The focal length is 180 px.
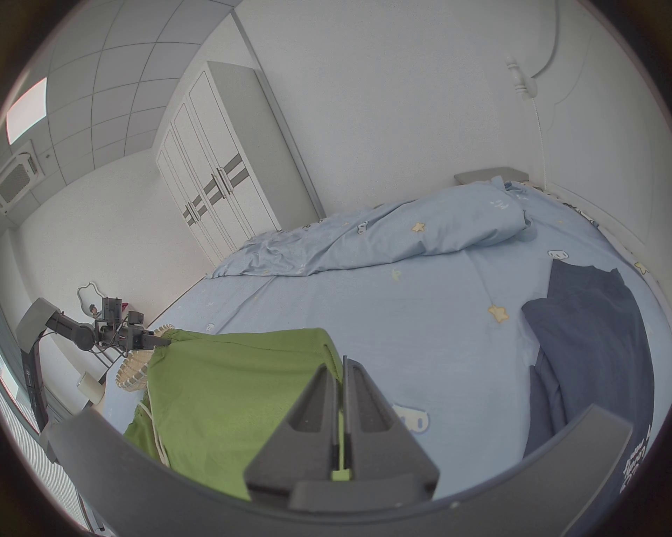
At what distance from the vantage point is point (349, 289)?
1.371 feet

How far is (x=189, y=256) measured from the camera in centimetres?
217.5

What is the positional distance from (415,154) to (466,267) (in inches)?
45.05

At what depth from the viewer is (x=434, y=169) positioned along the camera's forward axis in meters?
1.082

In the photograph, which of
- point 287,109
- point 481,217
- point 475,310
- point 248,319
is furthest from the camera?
point 287,109

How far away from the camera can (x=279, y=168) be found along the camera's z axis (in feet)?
4.288

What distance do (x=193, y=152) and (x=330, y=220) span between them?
1562mm

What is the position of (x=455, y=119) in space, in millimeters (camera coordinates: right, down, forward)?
(790, -977, 832)

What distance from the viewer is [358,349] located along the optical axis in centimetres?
27.1

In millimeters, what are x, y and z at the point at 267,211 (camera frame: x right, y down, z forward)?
(-498, -424, 1264)

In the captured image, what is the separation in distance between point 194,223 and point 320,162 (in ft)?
5.302

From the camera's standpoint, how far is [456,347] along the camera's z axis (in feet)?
0.672

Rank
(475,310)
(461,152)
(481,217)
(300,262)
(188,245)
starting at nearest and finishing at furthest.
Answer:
(475,310) < (481,217) < (300,262) < (461,152) < (188,245)

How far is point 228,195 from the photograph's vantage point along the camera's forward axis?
4.294 feet

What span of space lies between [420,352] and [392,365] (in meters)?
0.043

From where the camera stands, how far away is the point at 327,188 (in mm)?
1510

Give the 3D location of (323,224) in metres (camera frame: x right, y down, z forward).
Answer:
(-0.050, -0.189, 0.752)

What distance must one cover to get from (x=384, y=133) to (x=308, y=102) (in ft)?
2.173

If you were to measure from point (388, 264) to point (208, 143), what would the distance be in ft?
5.346

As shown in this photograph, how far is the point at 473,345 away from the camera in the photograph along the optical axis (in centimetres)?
19.5

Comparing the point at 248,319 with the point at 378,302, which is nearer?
the point at 378,302

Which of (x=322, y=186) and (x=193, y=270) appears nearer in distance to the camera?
(x=322, y=186)

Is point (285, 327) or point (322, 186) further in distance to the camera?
point (322, 186)
